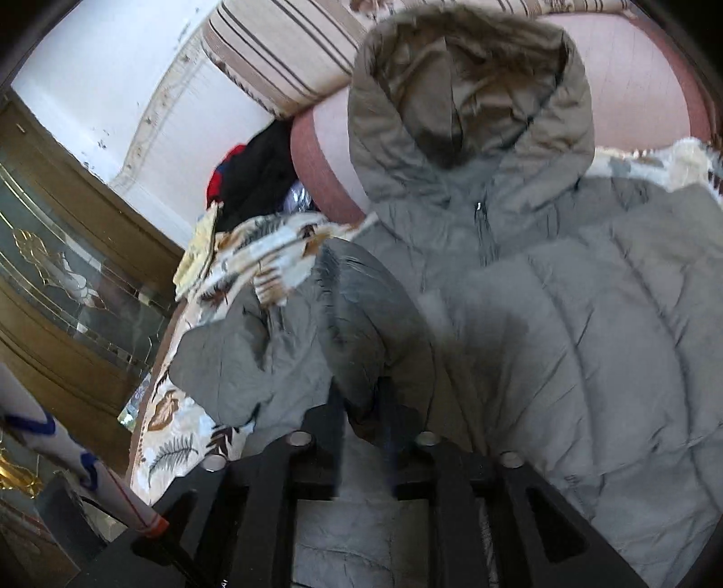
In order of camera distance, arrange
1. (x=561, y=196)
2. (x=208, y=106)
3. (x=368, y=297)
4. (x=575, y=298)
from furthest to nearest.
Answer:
(x=208, y=106)
(x=561, y=196)
(x=575, y=298)
(x=368, y=297)

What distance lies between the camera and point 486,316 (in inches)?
6.88

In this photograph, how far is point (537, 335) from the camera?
14.3 cm

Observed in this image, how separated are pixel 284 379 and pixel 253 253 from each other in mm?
333

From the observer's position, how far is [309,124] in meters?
0.388

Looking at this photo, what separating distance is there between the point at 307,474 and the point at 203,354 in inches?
17.97

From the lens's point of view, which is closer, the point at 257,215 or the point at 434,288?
the point at 434,288

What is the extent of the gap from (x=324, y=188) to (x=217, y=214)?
1.294 feet

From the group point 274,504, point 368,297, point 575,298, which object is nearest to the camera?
point 274,504

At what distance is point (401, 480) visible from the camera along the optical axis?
62mm

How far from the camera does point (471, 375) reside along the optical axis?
6.29 inches

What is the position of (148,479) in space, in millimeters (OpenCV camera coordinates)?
(-451, 361, 387)

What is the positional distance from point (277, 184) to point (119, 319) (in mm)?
882

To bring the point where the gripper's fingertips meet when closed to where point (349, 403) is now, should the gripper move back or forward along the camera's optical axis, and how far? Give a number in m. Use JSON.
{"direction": "back", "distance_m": 0.032}

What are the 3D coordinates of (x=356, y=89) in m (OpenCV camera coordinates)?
(-0.001, -0.210, 0.200)

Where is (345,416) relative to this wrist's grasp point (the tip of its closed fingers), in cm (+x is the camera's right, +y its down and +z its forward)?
(-0.5, -0.1, -3.8)

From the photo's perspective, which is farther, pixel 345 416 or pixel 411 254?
pixel 411 254

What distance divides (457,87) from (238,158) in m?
0.595

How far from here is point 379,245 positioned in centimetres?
30.5

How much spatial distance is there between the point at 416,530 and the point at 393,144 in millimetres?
327

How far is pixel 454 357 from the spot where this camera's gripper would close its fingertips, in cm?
7.4

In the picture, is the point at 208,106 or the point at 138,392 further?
the point at 138,392

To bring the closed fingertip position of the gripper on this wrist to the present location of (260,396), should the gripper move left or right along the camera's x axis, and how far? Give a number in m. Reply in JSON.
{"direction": "left", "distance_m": 0.102}

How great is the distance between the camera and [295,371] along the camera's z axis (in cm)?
27.3

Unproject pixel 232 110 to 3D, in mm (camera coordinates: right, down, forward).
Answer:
(-342, -553, 556)

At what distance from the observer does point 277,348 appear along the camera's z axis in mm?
308

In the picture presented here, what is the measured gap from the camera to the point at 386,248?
293 millimetres
